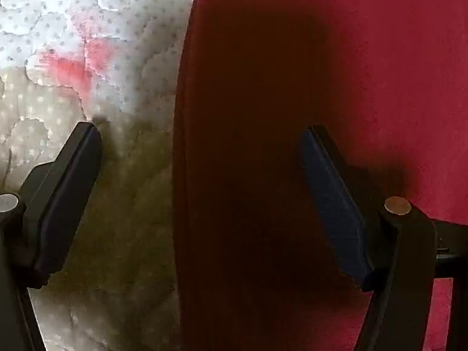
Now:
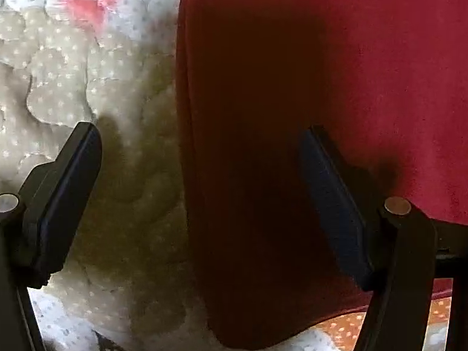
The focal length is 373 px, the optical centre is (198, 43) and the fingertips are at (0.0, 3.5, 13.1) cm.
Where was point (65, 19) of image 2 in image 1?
[48, 85]
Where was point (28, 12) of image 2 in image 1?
[7, 73]
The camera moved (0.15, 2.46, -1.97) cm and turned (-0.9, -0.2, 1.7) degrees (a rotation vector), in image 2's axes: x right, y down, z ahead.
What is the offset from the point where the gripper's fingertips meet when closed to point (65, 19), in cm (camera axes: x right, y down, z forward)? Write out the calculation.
Same point in image 1: (48, 85)
Lens distortion: large, but it mostly cancels out here
With the camera's turn undone = (48, 85) rotated by (0.9, 0.2, -1.7) degrees = (51, 83)
Shift in y = 83 − 19 = 64 px
Pixels from centre = 83 − 43 = 40 px
Depth = (focal length × move down − pixels from centre × move ahead) / shift = (373 × 2.46 − 40 × (-1.97)) / 64 = (917.58 − (-78.8)) / 64 = 996.38 / 64 = 15.6 cm
Right of the camera ≈ -5.8 cm
Down from the camera ≈ -1.0 cm
Offset = (right, down, depth) − fingertips = (-5.8, -1.0, 15.6) − (0.0, 3.5, 13.1) = (-5.8, -4.5, 2.5) cm
If I closed now, would that point be between the fingertips? no
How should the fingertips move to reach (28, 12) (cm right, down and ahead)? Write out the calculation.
Same point in image 1: (7, 73)
Lens distortion: too large to triangulate
Depth ≈ 14.4 cm
Right of the camera ≈ -7.1 cm
Down from the camera ≈ -1.3 cm
Offset = (right, down, depth) − fingertips = (-7.1, -1.3, 14.4) − (0.0, 3.5, 13.1) = (-7.1, -4.8, 1.3) cm
If I closed now, would that point be between the fingertips? no
